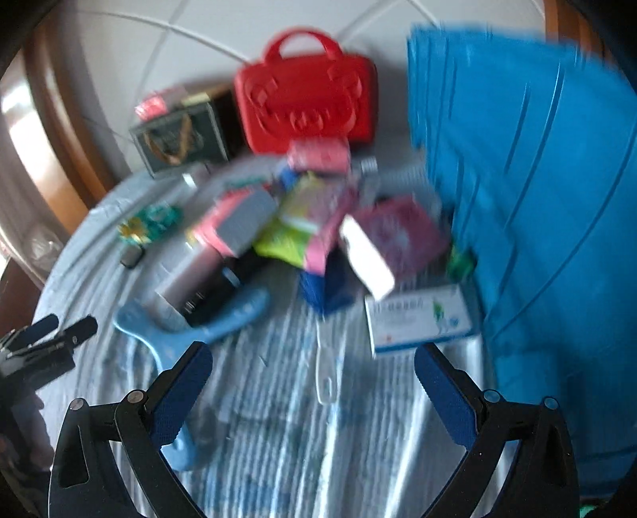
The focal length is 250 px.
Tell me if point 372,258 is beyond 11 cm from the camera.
yep

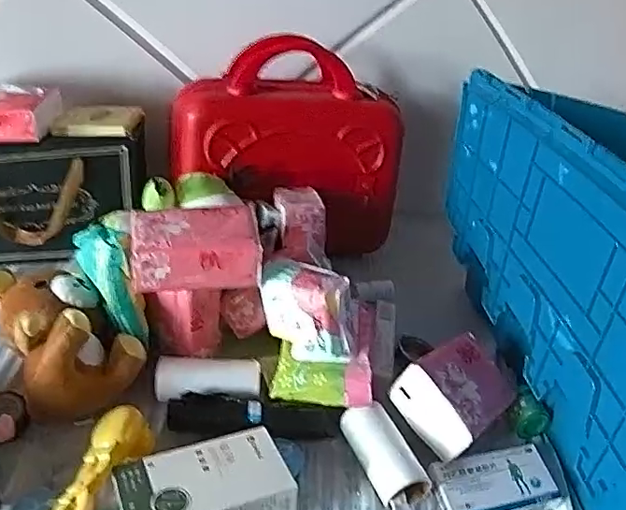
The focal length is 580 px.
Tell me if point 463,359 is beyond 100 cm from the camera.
nope

